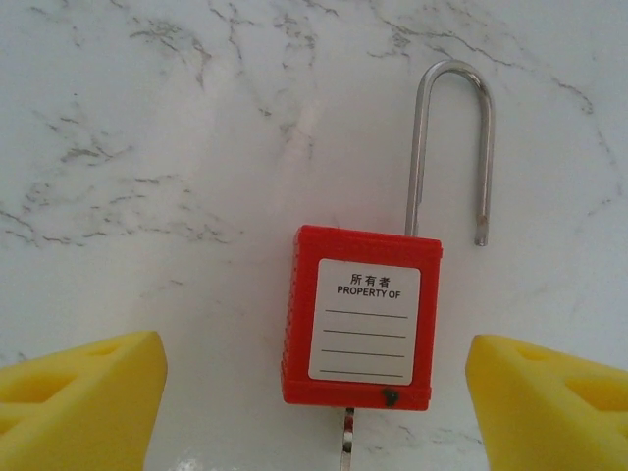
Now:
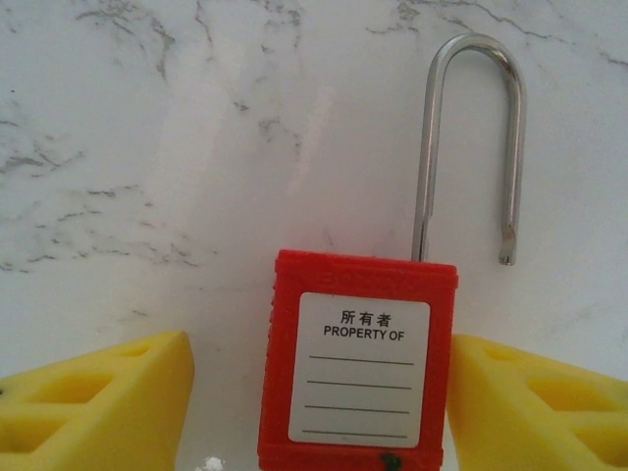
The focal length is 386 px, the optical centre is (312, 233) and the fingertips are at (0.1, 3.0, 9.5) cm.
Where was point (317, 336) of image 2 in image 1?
[332, 294]
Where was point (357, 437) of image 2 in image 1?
[363, 375]
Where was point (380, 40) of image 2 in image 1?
[378, 63]
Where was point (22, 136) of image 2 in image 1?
[81, 132]
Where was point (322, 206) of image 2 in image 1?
[331, 195]
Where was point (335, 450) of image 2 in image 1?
[345, 386]
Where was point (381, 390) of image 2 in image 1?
[382, 338]
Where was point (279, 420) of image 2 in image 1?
[301, 361]
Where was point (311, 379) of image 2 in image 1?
[327, 328]
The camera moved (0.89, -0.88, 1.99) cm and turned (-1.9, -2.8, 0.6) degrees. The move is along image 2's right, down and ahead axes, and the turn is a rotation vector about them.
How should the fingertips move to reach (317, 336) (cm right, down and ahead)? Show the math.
Same point in image 1: (332, 294)
Lens distortion: small
Corrected for the turn = (332, 294) rotated by (1.9, 2.8, -0.6) degrees = (351, 281)
Parallax in y = 281 - 336 = -55 px
Pixels from centre = 281 - 233 = 48 px
Depth = (focal length · move down - pixels from centre · move ahead) / parallax = (386 · (-0.88) - 48 · 1.99) / (-55) = (-339.68 - 95.52) / (-55) = -435.2 / (-55) = 7.9 cm
Right of the camera = (x - centre x) · depth / focal length = (317 - 312) · 7.9 / 386 = 0.1 cm
Down from the camera = (y - centre y) · depth / focal length = (336 - 233) · 7.9 / 386 = 2.1 cm
From the fingertips = (right, down, depth) - fingertips = (0.1, 2.1, 7.9) - (0.1, 3.0, 9.5) = (0.0, -0.9, -1.6) cm
Between the fingers? maybe
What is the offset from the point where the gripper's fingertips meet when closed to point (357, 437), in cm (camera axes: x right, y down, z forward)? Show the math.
Same point in image 1: (363, 375)
Lens distortion: small
Corrected for the turn = (363, 375) rotated by (1.9, 2.8, -0.6) degrees = (383, 361)
Parallax in y = 361 - 437 = -76 px
Pixels from centre = 361 - 233 = 128 px
Depth = (focal length · move down - pixels from centre · move ahead) / parallax = (386 · (-0.88) - 128 · 1.99) / (-76) = (-339.68 - 254.72) / (-76) = -594.4 / (-76) = 7.8 cm
Right of the camera = (x - centre x) · depth / focal length = (357 - 312) · 7.8 / 386 = 0.9 cm
Down from the camera = (y - centre y) · depth / focal length = (437 - 233) · 7.8 / 386 = 4.1 cm
From the fingertips = (right, down, depth) - fingertips = (0.9, 4.1, 7.8) - (0.1, 3.0, 9.5) = (0.8, 1.1, -1.7) cm
Between the fingers? yes
